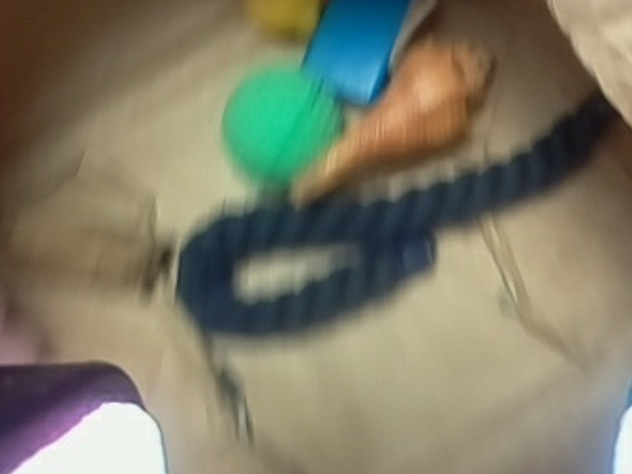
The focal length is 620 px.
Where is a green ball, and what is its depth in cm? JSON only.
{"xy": [283, 121], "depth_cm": 19.8}
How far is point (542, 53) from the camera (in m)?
0.23
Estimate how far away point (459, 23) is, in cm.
23.4
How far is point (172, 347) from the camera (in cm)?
21.2
